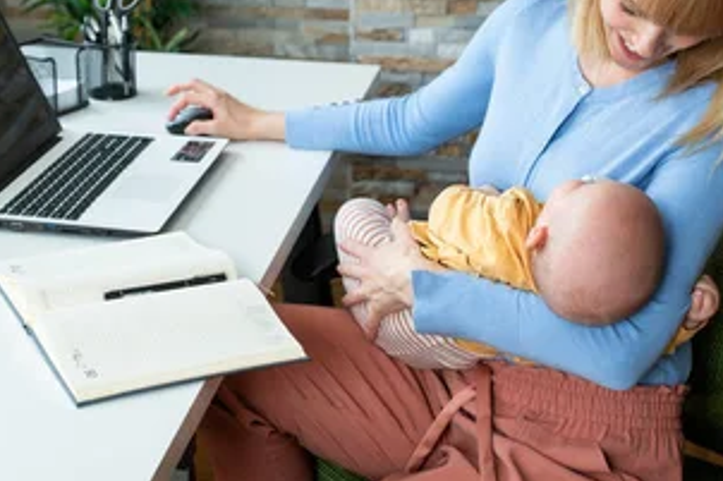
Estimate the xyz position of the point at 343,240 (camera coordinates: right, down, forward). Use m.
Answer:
(-0.02, 0.00, 1.65)

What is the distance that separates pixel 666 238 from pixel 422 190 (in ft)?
6.10

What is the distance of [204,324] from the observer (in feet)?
4.45

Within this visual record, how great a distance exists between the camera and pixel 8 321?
1.38m

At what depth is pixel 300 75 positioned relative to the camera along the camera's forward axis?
7.57 ft

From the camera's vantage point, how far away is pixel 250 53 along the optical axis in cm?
352

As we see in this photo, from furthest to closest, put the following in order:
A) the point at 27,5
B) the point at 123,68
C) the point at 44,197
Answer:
the point at 27,5 → the point at 123,68 → the point at 44,197

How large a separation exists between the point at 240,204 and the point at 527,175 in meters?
0.37

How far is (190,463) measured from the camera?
7.74 ft

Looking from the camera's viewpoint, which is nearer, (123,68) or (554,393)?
(554,393)

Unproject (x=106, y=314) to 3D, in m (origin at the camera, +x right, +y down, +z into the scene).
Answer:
(-0.26, 0.08, 1.35)

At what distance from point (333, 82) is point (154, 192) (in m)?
0.65

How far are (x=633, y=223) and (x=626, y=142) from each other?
0.16 metres

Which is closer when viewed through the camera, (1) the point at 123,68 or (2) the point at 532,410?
(2) the point at 532,410

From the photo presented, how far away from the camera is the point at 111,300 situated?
139 cm

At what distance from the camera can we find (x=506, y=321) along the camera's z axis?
145 centimetres

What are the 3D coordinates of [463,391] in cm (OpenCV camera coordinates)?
(11, 17, 152)

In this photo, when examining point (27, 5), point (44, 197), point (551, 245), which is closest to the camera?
point (551, 245)

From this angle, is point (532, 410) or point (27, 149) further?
point (27, 149)

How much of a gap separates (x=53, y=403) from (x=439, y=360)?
497 millimetres

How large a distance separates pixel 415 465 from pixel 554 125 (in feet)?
1.41

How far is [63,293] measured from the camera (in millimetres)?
1395

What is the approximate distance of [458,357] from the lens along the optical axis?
1535mm
